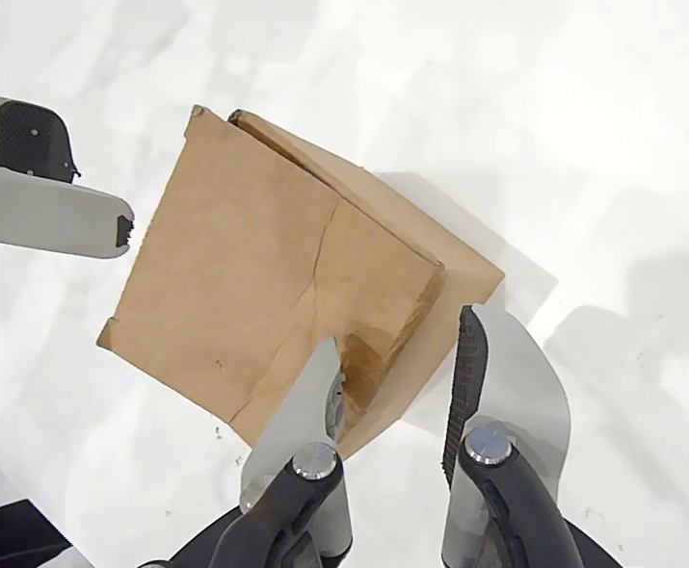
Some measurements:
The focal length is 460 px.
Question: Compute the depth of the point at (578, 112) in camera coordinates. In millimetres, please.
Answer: ~166 mm.

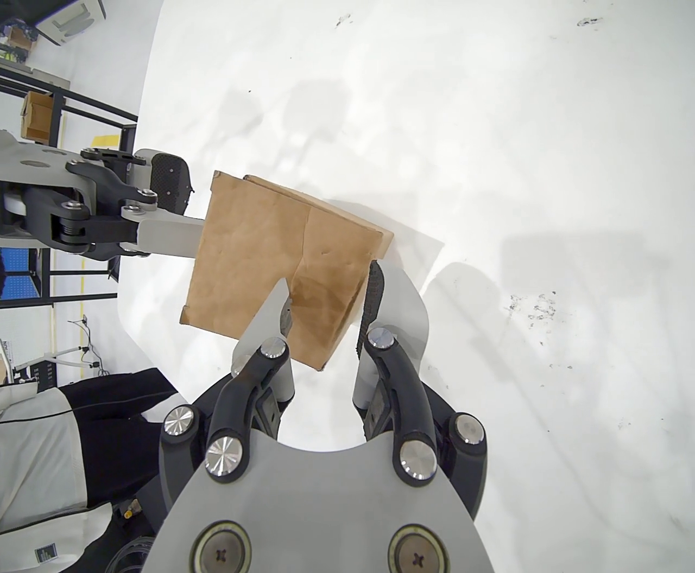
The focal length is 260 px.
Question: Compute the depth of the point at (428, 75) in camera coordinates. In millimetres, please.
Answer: ~171 mm.

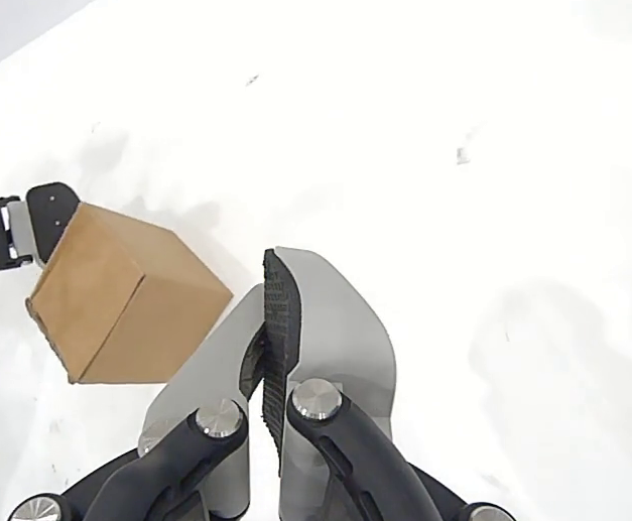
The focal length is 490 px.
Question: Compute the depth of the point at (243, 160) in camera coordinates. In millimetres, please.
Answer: ~336 mm.

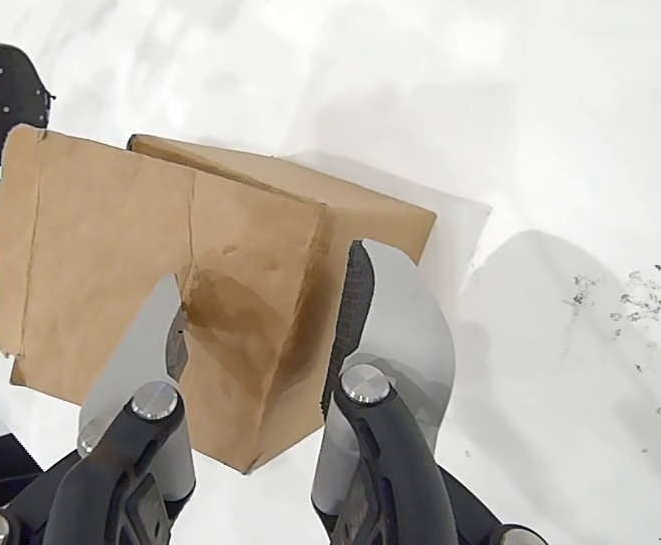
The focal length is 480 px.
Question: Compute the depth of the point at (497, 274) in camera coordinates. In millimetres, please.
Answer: ~171 mm.

